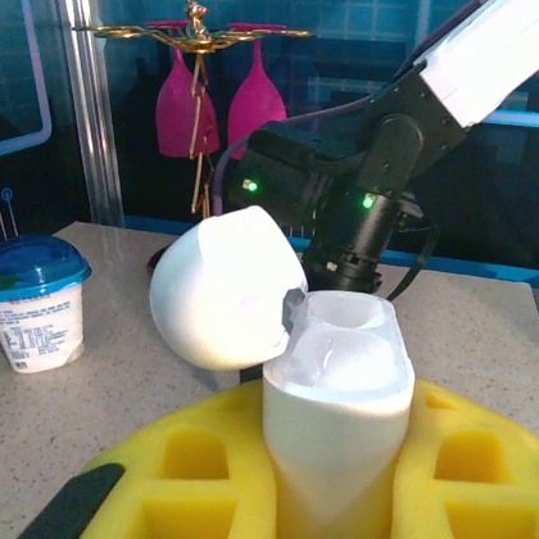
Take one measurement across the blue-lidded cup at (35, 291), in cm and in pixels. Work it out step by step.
Actual size ≈ 12.8 cm
Opposite edges: (4, 242), (77, 357)
Size in the image = sqrt((77 - 4)^2 + (357 - 242)^2) = 136 px
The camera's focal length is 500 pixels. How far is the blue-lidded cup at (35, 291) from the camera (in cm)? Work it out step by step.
Depth = focal length * actual size / size in the image = 500 * 12.8 / 136 = 47.1 cm
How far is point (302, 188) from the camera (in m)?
0.363
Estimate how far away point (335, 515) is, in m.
0.065
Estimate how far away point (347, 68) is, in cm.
68.7
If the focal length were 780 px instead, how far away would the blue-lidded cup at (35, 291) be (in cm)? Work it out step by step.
Depth = focal length * actual size / size in the image = 780 * 12.8 / 136 = 73.4 cm
